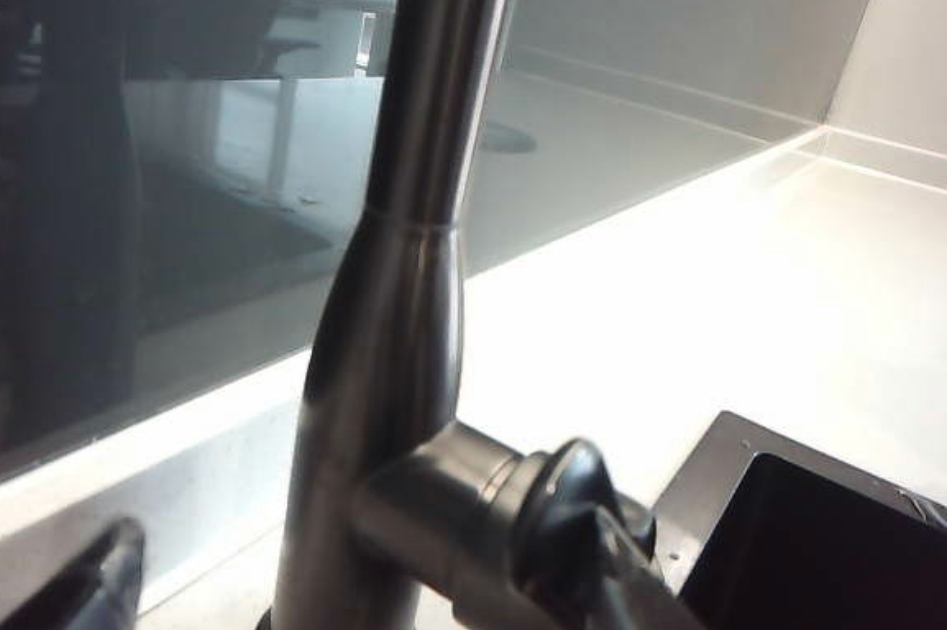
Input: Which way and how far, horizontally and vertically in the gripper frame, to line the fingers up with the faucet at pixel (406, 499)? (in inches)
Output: 0.1 in right, 2.3 in down.
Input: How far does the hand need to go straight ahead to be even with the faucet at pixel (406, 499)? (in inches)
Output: 2.4 in.
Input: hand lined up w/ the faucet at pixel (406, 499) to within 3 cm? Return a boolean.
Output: false
